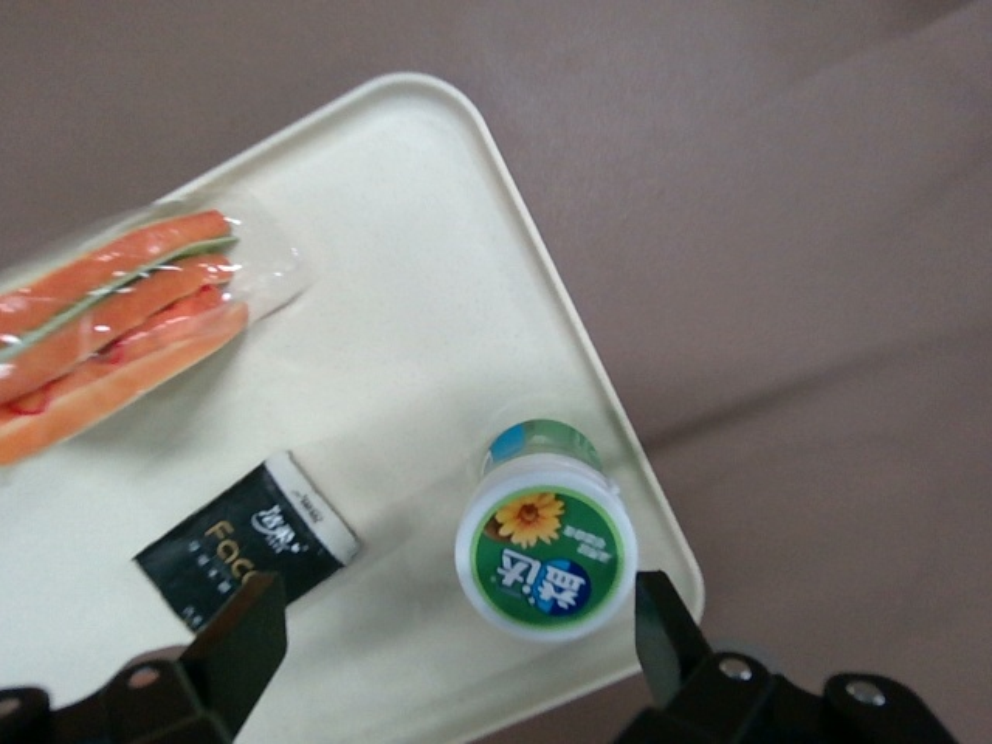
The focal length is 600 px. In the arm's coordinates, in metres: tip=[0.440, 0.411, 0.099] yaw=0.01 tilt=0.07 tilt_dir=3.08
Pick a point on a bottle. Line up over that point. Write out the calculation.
Bottle: pixel (546, 555)
Spot straight below the gripper: (476, 541)
Error right in the image ≈ 0.021 m
Error up in the image ≈ -0.004 m
Image right, in the arm's axes = (cos(yaw), sin(yaw)) = (cos(0.01), sin(0.01)) = (1.000, 0.010)
Image up, in the arm's axes = (-sin(yaw), cos(yaw)) = (-0.010, 1.000)
Move = error right × image right + error up × image up = 0.021 × (1.000, 0.010) + (-0.004) × (-0.010, 1.000) = (0.021, -0.004) m
Goal = tip + move = (0.440, 0.411) + (0.021, -0.004) = (0.461, 0.407) m
Length of the move = √(0.021² + (-0.004)²) = 0.021 m
Lined up to begin with (within 0.02 m)? 0.021 ≥ 0.02, so no
